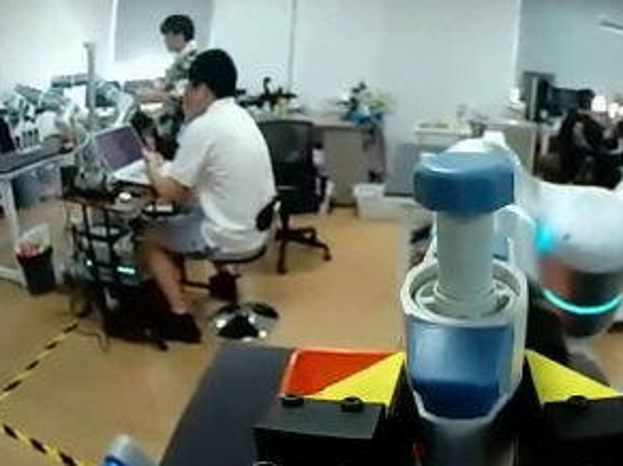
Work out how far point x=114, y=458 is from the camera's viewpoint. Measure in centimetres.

Estimated at 25.6 centimetres.

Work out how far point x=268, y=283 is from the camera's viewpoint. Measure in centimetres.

Estimated at 277.3 centimetres.

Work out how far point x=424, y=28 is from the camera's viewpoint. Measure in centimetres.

Estimated at 466.6 centimetres.

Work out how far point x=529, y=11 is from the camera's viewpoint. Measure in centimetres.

Estimated at 442.0 centimetres.

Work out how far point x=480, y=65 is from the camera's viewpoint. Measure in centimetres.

Estimated at 470.4 centimetres.

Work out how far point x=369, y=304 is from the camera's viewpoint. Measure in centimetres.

Estimated at 249.9 centimetres.

